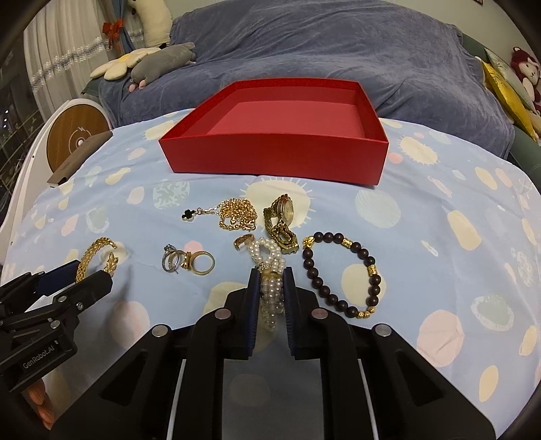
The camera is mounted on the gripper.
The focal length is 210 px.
Does the surface at 396,243 or the empty red box at 277,157 sit farther from the camera?
The empty red box at 277,157.

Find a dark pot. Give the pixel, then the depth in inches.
Not in this picture.

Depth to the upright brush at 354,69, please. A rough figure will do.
Not visible.

what's the real distance the surface at 147,224 to the surface at 197,259
A rough figure will do.
~3 inches.

Where in the image can you see a gold watch?
282,220

What's the depth of the surface at 231,74 in this frame? A rough figure will do.
~27 inches.

